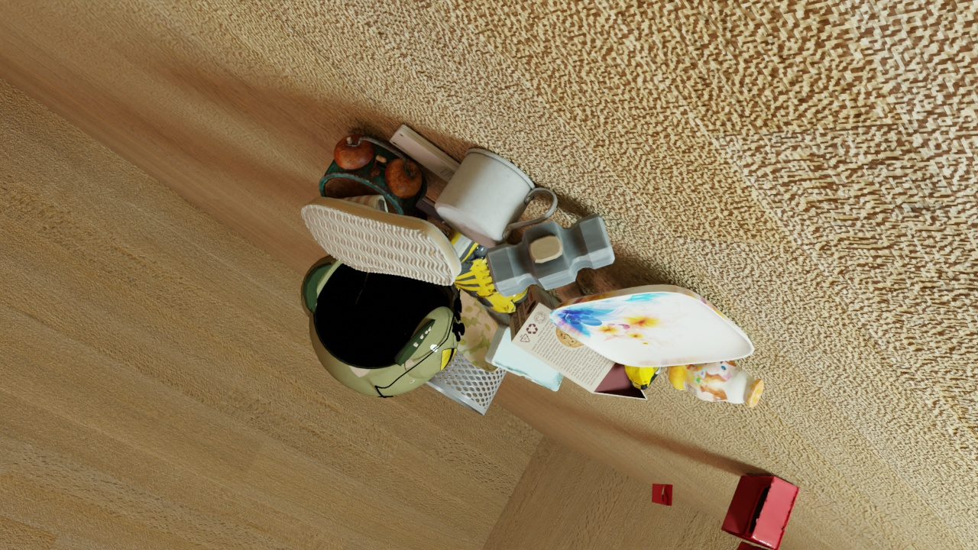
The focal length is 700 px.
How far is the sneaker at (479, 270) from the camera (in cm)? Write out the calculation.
Edges: (451, 244), (526, 292)
Physical span across the view ~ 11.0 cm
Span in pixels = sqrt((526 - 451)**2 + (292 - 244)**2) = 89 px
Distance from the camera = focal length * physical span / span in pixels = 700 * 11.0 / 89 = 86.5 cm
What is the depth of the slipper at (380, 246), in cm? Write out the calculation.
Edges: (305, 223), (460, 262)
Physical span across the view ~ 18.5 cm
Span in pixels = sqrt((460 - 305)**2 + (262 - 223)**2) = 160 px
Distance from the camera = focal length * physical span / span in pixels = 700 * 18.5 / 160 = 80.9 cm
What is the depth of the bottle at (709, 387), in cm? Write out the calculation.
Edges: (667, 373), (764, 386)
Physical span across the view ~ 11.9 cm
Span in pixels = sqrt((764 - 667)**2 + (386 - 373)**2) = 98 px
Distance from the camera = focal length * physical span / span in pixels = 700 * 11.9 / 98 = 85.0 cm
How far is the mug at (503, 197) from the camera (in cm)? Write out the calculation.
Edges: (463, 158), (552, 214)
Physical span across the view ~ 10.5 cm
Span in pixels = sqrt((552 - 463)**2 + (214 - 158)**2) = 105 px
Distance from the camera = focal length * physical span / span in pixels = 700 * 10.5 / 105 = 70.0 cm
